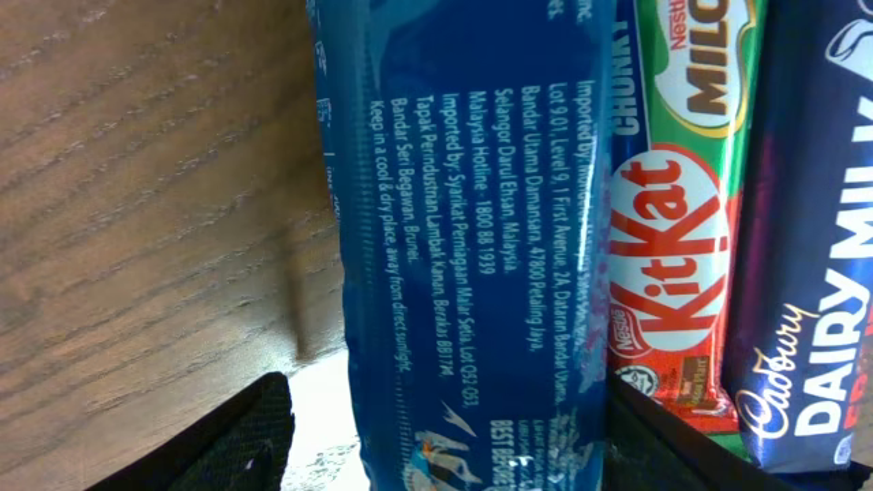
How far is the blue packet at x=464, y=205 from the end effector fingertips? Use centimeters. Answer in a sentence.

The blue packet at x=464, y=205 is located 5.3 cm from the end effector's fingertips.

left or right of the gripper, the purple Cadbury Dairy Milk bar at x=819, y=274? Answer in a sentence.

To reach the purple Cadbury Dairy Milk bar at x=819, y=274, the hand has to go right.

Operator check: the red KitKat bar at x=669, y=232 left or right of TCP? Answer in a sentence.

To grasp the red KitKat bar at x=669, y=232, the jaws have to slide right.

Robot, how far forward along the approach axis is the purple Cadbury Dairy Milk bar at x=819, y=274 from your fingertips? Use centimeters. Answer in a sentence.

The along-axis distance from the fingertips to the purple Cadbury Dairy Milk bar at x=819, y=274 works out to 0.6 cm.

